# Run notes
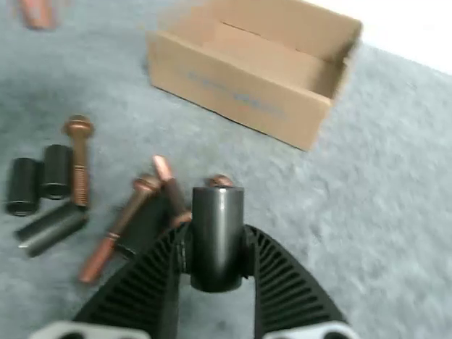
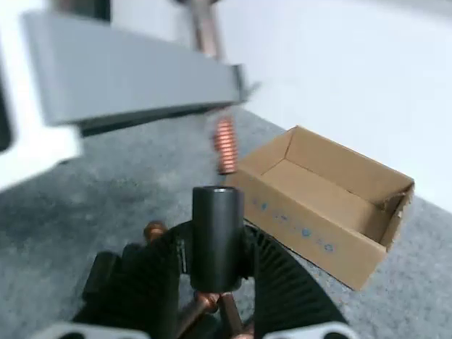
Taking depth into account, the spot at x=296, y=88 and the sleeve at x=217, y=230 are 424 mm apart.
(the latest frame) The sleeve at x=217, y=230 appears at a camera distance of 115 mm.
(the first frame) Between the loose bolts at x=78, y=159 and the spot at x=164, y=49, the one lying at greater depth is the spot at x=164, y=49.
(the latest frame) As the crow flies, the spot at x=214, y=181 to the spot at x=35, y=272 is 191 mm.
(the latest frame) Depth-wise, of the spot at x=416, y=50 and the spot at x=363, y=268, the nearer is the spot at x=363, y=268.
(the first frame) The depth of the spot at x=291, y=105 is 243 mm.
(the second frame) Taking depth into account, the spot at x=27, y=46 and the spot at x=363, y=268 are 267 mm apart.
